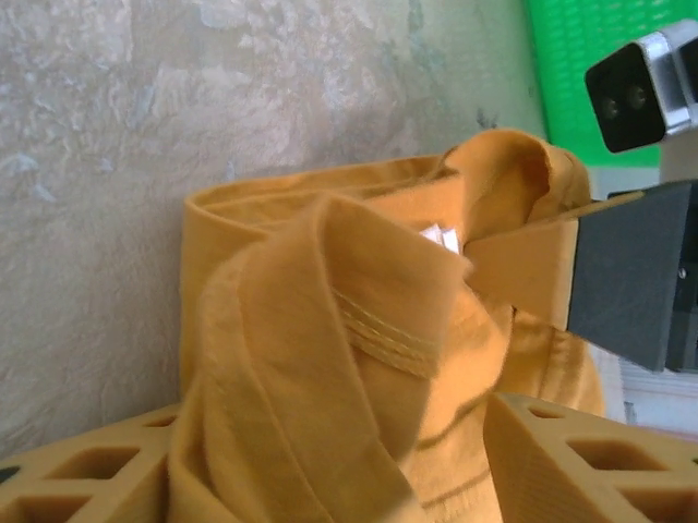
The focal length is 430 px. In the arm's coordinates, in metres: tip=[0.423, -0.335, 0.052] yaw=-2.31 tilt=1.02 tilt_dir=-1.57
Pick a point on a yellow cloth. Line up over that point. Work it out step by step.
Yellow cloth: pixel (345, 359)
Spot straight below the gripper: (257, 397)
Error right in the picture ≈ -0.021 m, after correcting for the viewing angle (in raw pixels, the point is right of the landing spot)
Error up in the picture ≈ 0.014 m
Picture right, in the arm's axes = (cos(yaw), sin(yaw)) = (cos(-2.31), sin(-2.31)) = (-0.674, -0.739)
Picture up, in the arm's axes = (-sin(yaw), cos(yaw)) = (0.739, -0.674)
Move = error right · picture right + error up · picture up = -0.021 · (-0.674, -0.739) + 0.014 · (0.739, -0.674) = (0.025, 0.006) m
Target = tip + move = (0.423, -0.335) + (0.025, 0.006) = (0.448, -0.329) m
Length of the move = √(0.025² + 0.006²) = 0.026 m
Lined up before moving (within 0.02 m)? 0.026 ≥ 0.02, so no
